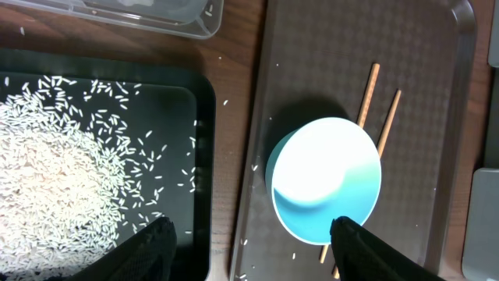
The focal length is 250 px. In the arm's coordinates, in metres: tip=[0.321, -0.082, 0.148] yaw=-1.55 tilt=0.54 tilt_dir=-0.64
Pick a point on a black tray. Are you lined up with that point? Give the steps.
Black tray: at (174, 101)
Spot straight below the gripper: (194, 170)
Gap right in the image ≈ -0.018 m
Gap up in the image ≈ 0.063 m
Image right, in the arm's axes = (cos(yaw), sin(yaw)) = (cos(-1.55), sin(-1.55)) = (0.021, -1.000)
Image up, in the arm's axes = (-sin(yaw), cos(yaw)) = (1.000, 0.021)
Move = gap right * image right + gap up * image up = -0.018 * (0.021, -1.000) + 0.063 * (1.000, 0.021) = (0.063, 0.019) m
Target = tip + move = (0.321, -0.082) + (0.063, 0.019) = (0.384, -0.063) m
Distance to move = sqrt(0.063^2 + 0.019^2) = 0.066 m
Lined up (within 0.02 m)? 0.066 >= 0.02, so no
